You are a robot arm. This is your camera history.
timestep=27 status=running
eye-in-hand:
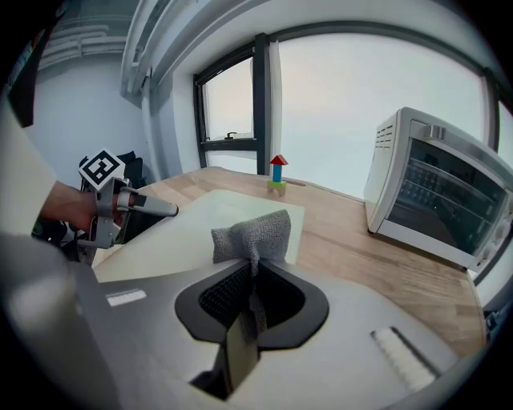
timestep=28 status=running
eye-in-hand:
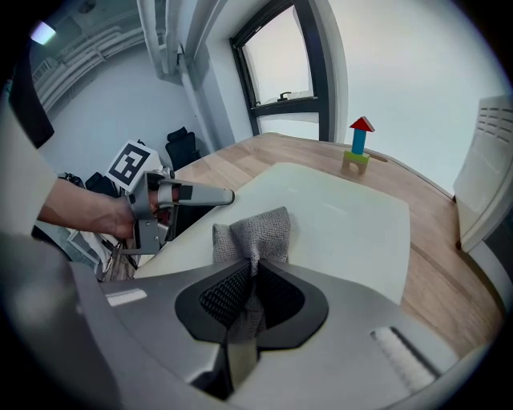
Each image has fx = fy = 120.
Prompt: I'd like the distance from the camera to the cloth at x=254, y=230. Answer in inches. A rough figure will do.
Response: 4 in

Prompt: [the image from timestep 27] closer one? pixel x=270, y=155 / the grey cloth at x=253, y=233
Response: the grey cloth at x=253, y=233

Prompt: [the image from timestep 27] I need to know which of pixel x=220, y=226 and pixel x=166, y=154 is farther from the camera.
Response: pixel x=166, y=154

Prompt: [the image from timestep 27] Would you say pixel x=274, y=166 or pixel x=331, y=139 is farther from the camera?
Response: pixel x=331, y=139

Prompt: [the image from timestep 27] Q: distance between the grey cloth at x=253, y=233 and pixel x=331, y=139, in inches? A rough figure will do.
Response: 32 in

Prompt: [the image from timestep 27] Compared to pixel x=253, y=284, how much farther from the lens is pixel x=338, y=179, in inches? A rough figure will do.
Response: 23 in

